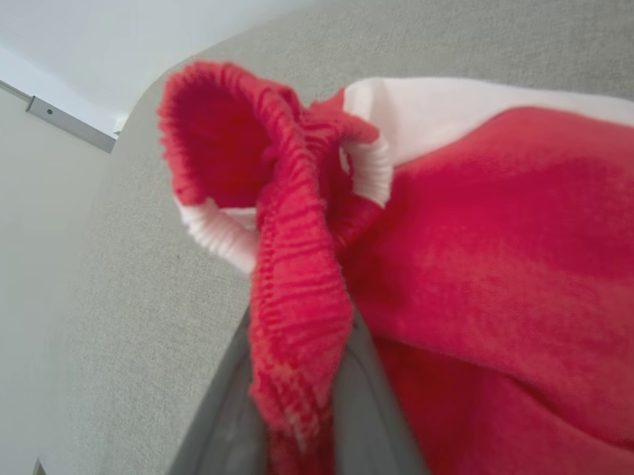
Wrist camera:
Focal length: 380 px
depth reading for the spot at (452, 39) (centimeters) ... 19.8
distance the spot at (75, 415) to the spot at (551, 36) (centimeters) ... 32.1
the spot at (162, 237) vs the spot at (629, 77) closest ... spot at (629, 77)
the spot at (93, 335) depth (from camera) (centimeters) ... 23.0
nearest to cam (the spot at (118, 27)|the spot at (75, 415)) ... spot at (75, 415)
sensor-to-spot at (551, 36) distance (centimeters) ... 16.8
